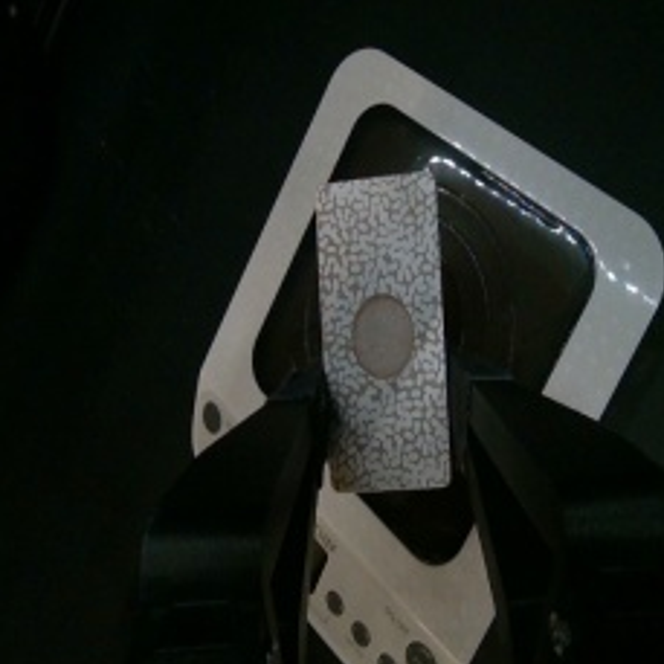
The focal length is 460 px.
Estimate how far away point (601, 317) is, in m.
0.176
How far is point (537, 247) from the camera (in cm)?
19.0
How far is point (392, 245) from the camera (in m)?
0.129
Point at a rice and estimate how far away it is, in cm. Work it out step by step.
Position in the image: (378, 332)
Opposite edges: (321, 336), (443, 329)
Apparent size = sqrt((443 - 321)**2 + (336 - 329)**2) = 122 px
True size ~ 3.5 cm
Depth = focal length * true size / apparent size = 460 * 3.5 / 122 = 13.2 cm
